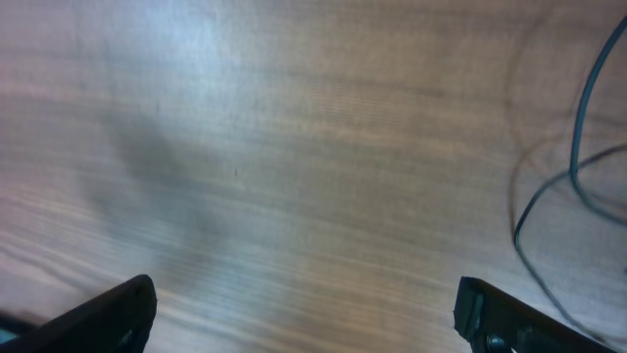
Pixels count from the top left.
Operator: For this image, is the spot at (213,89) less than 20 cm away from the camera?
(1) Yes
(2) No
Robot: 2
Operator: I'm wondering how far the spot at (213,89) is from the spot at (327,327).
(1) 53.9 cm
(2) 196.1 cm
(3) 28.2 cm
(4) 102.8 cm
Robot: 3
Operator: Looking at this photo, what's the depth of the spot at (222,60)?
(1) 31.1 cm
(2) 8.6 cm
(3) 4.5 cm
(4) 16.4 cm
Robot: 1
